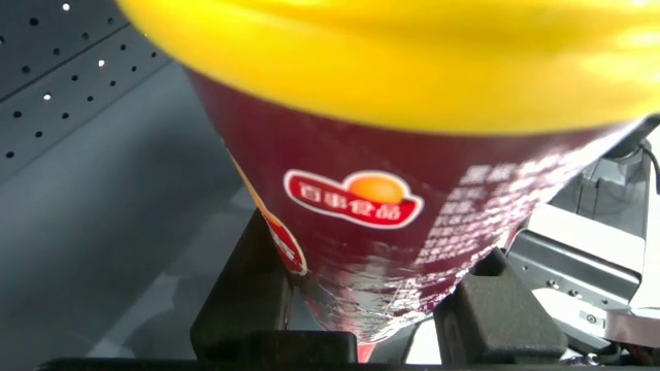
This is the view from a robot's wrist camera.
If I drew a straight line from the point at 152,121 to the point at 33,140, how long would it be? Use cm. It comes to 9.1 cm.
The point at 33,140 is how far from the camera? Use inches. It's roughly 10.8 in from the lens.
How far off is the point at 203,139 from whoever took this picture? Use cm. Roughly 32.1 cm from the viewpoint.
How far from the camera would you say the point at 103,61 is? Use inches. 11.5 in.
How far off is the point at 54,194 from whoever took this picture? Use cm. The point at 54,194 sits about 27.3 cm away.
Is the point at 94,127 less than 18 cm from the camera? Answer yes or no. No.
